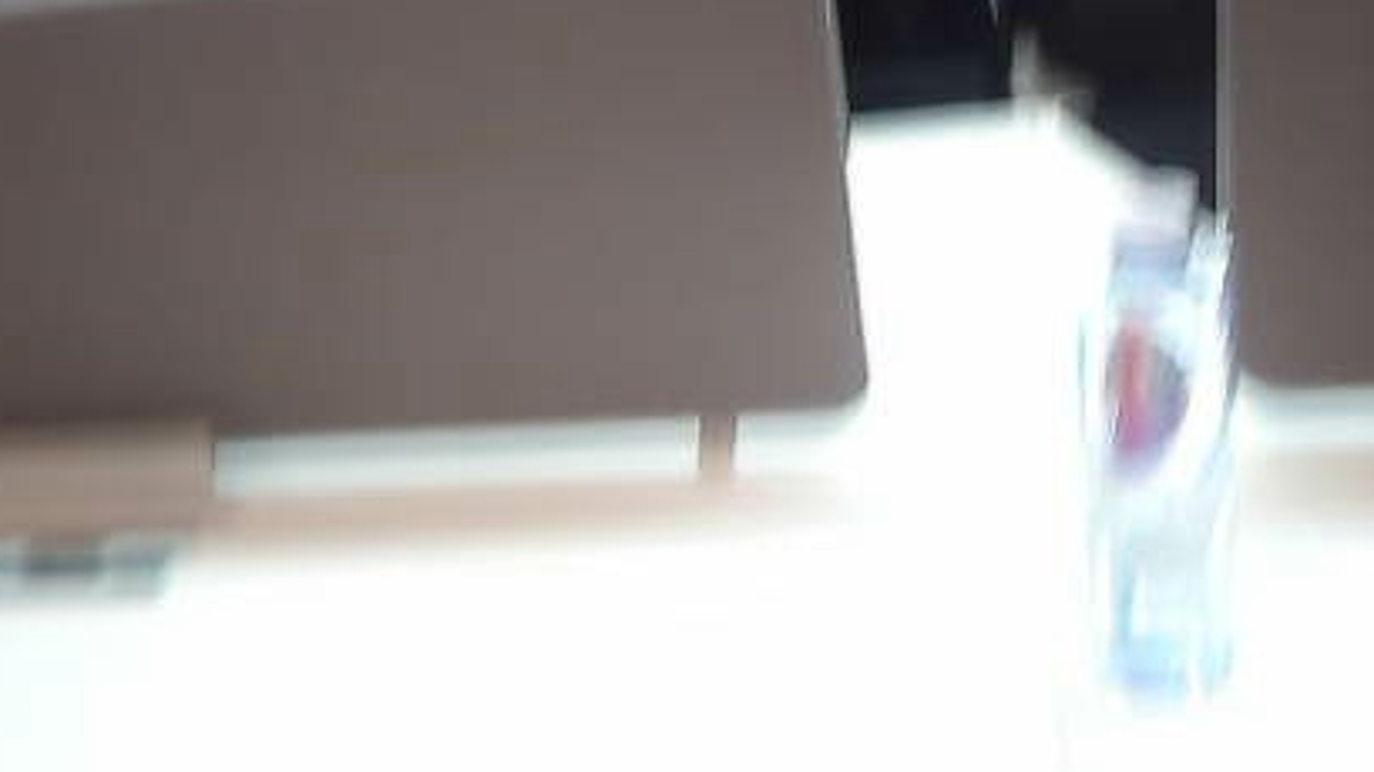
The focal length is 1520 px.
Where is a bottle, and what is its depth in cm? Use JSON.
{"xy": [1157, 347], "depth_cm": 60.3}
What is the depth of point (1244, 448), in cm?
91.8
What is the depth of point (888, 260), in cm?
131.6
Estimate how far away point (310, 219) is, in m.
0.898
